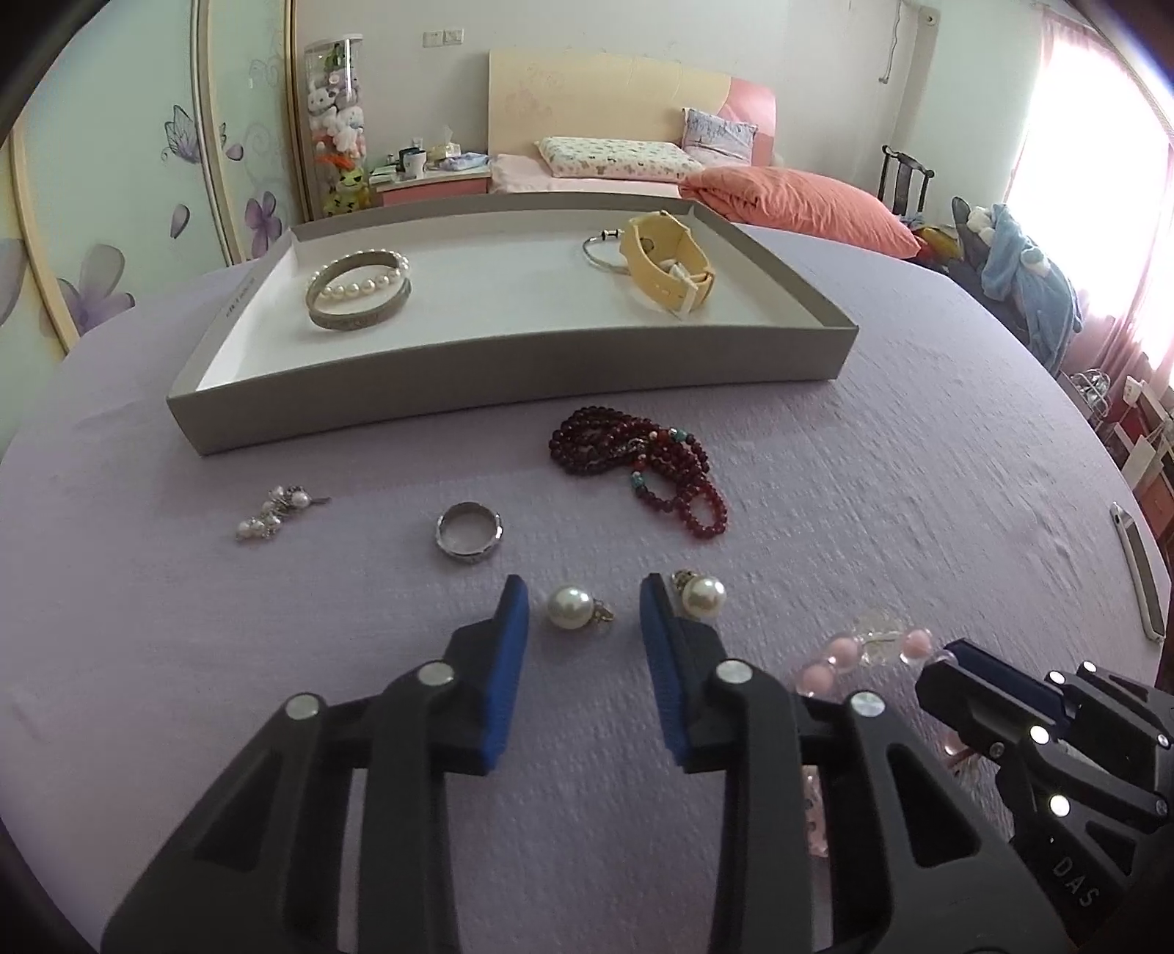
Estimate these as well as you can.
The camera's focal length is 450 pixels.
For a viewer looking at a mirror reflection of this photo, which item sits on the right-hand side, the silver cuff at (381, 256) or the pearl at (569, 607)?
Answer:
The silver cuff
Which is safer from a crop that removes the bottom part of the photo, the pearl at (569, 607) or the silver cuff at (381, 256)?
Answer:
The silver cuff
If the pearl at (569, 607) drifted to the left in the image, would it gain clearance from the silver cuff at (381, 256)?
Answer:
No
